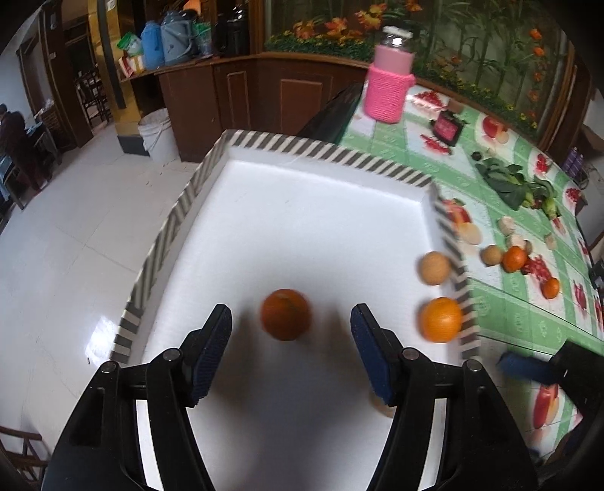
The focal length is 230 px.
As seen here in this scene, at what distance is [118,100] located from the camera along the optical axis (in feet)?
3.91

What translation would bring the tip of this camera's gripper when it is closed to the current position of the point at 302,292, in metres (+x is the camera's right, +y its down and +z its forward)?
(0.008, -0.004, 0.030)

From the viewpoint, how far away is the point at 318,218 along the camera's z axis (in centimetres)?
19.8

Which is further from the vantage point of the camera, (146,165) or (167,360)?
(146,165)

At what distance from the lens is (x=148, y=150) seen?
1.41 meters

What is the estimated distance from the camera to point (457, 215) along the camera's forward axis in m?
0.23

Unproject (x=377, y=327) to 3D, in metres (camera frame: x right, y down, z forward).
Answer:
(0.038, 0.035, 0.093)

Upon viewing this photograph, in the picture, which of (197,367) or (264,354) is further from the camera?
(264,354)

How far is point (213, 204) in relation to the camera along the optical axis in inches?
7.61

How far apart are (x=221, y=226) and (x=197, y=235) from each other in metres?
0.02

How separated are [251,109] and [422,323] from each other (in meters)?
1.42

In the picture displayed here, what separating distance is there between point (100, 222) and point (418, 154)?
1713 millimetres

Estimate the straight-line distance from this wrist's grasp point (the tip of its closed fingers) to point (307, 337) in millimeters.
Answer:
29

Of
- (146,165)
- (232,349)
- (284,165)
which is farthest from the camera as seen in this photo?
(146,165)

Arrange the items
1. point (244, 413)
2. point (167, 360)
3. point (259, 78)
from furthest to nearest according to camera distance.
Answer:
point (259, 78) → point (244, 413) → point (167, 360)

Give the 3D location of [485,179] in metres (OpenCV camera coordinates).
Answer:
(0.332, -0.115, 0.281)

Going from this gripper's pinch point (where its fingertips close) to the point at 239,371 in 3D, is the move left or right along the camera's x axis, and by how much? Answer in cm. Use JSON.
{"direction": "left", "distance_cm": 3.2}

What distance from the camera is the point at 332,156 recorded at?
0.21 m

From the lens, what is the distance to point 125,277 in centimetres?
96.2

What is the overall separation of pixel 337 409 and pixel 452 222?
0.18 meters

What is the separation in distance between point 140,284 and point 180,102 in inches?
57.35

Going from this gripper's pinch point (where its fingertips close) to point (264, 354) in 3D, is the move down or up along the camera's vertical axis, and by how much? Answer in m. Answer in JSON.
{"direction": "down", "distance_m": 0.032}

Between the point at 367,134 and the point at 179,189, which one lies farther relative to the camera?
the point at 179,189

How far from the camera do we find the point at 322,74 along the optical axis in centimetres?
94.6

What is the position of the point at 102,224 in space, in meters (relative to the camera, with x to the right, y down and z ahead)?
(-1.239, -0.152, 1.153)

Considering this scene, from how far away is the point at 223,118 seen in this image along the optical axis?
3.855ft

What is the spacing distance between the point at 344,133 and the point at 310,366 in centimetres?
30.5
